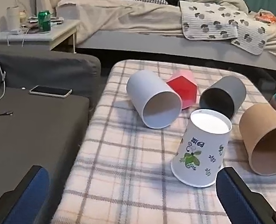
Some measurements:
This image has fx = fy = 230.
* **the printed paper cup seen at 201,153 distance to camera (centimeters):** 26
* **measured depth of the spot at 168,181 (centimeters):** 28
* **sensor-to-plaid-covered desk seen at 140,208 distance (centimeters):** 24
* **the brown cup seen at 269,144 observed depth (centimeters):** 34
